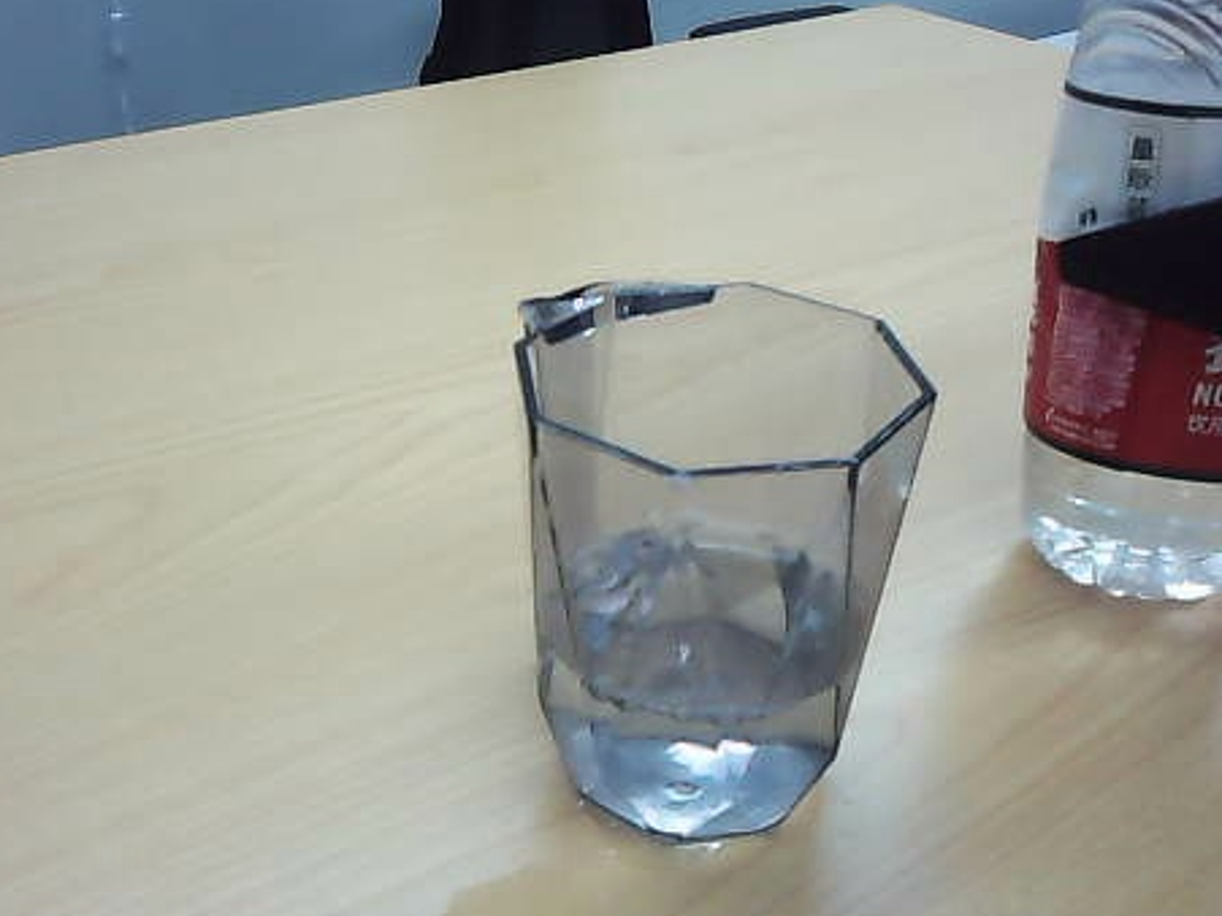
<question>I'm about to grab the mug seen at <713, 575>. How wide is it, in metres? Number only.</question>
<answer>0.07</answer>
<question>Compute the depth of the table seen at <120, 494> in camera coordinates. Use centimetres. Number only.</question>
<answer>39</answer>
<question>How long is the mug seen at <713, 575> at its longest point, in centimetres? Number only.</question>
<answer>12</answer>
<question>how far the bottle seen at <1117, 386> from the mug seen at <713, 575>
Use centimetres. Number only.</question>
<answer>13</answer>
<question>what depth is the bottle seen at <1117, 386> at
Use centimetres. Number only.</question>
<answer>30</answer>
